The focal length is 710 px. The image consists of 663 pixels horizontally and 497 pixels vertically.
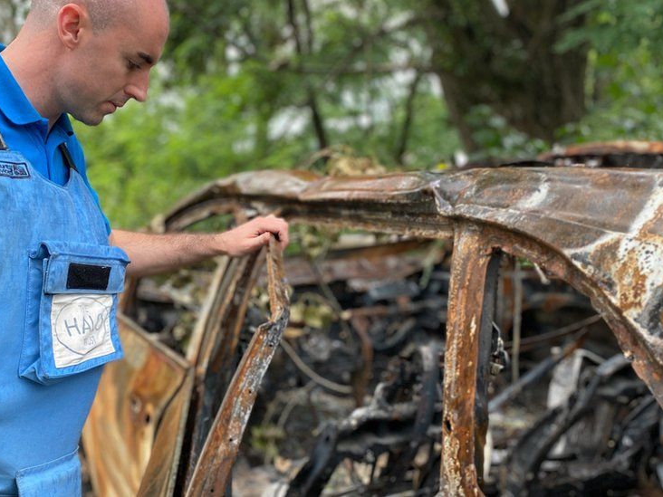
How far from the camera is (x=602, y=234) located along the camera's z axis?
1317 millimetres

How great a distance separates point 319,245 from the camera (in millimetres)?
4433

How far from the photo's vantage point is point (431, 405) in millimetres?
2315

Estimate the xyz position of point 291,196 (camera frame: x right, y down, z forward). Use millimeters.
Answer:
(-138, -176, 2426)

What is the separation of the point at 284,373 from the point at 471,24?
5408mm

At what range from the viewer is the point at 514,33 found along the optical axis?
795 centimetres

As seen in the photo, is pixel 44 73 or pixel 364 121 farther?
pixel 364 121

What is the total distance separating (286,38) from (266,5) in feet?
5.39

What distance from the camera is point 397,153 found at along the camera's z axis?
34.2ft

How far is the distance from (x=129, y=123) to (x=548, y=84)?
7.06m

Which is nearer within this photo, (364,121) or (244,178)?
(244,178)

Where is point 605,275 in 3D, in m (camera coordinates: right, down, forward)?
(0.48, 0.05, 1.27)

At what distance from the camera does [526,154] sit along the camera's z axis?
6.68 m

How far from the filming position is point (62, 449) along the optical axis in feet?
5.24

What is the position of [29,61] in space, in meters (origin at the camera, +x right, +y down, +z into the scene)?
(-0.67, -0.42, 1.56)

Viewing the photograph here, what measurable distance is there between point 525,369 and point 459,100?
4.15m

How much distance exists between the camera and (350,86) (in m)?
9.10

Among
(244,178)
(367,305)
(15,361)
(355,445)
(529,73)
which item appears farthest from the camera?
(529,73)

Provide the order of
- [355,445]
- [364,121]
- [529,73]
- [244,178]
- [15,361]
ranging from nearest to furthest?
[15,361]
[355,445]
[244,178]
[529,73]
[364,121]

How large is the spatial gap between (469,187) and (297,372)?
2838mm

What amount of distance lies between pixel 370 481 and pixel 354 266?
2.56 m

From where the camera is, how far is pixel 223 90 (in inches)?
370

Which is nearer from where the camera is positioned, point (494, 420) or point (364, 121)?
point (494, 420)
